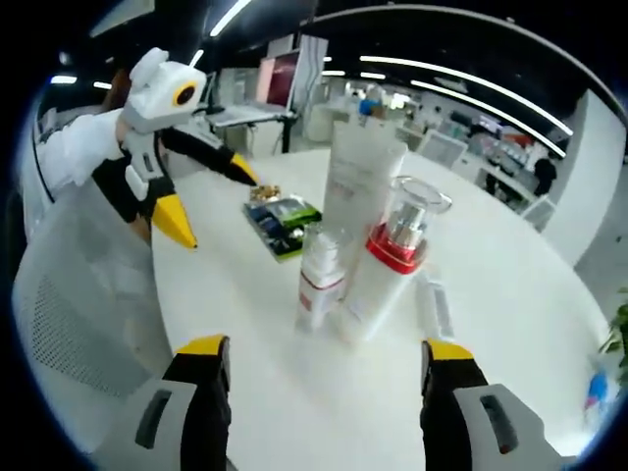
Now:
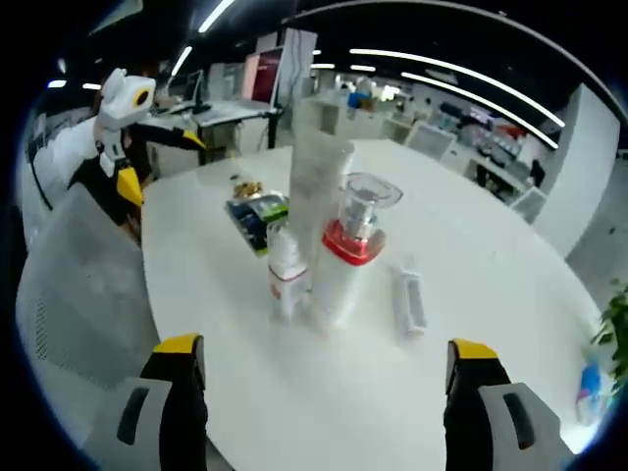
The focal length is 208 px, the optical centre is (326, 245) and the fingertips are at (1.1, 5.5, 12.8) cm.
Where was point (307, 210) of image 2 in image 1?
[346, 214]
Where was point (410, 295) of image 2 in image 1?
[437, 305]
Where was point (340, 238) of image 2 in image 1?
[387, 244]
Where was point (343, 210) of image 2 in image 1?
[391, 214]
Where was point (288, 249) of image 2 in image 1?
[327, 255]
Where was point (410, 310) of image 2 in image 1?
[438, 320]
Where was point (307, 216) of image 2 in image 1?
[346, 220]
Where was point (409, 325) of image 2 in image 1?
[437, 335]
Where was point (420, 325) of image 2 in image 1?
[448, 335]
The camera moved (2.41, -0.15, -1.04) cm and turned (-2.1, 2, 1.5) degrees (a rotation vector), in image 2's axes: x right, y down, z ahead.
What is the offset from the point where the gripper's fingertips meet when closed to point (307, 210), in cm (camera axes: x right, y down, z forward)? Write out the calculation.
Same point in image 1: (346, 214)
Lens distortion: small
Corrected for the turn = (346, 214) rotated by (2.1, -2, -1.5) degrees = (338, 206)
Parallax in x = 338 - 307 = 31 px
Pixels from centre = 338 - 326 = 12 px
Depth = (focal length * move right - pixels from centre * move ahead) / parallax = (208 * 2.41 - 12 * (-1.04)) / 31 = (501.28 - (-12.48)) / 31 = 513.76 / 31 = 16.6 cm
Right of the camera = (x - centre x) * depth / focal length = (307 - 326) * 16.6 / 208 = -1.5 cm
Down from the camera = (y - centre y) * depth / focal length = (210 - 245) * 16.6 / 208 = -2.8 cm
Offset = (right, down, depth) - fingertips = (-1.5, -2.8, 16.6) - (1.1, 5.5, 12.8) = (-2.6, -8.3, 3.8) cm
Between the fingers? no
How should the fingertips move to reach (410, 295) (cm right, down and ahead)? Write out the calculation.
Same point in image 1: (437, 305)
Lens distortion: too large to triangulate
Estimated depth ~ 23.9 cm
Right of the camera ~ 10.3 cm
Down from the camera ~ 6.3 cm
Offset = (right, down, depth) - fingertips = (10.3, 6.3, 23.9) - (1.1, 5.5, 12.8) = (9.2, 0.8, 11.1) cm
Between the fingers? no
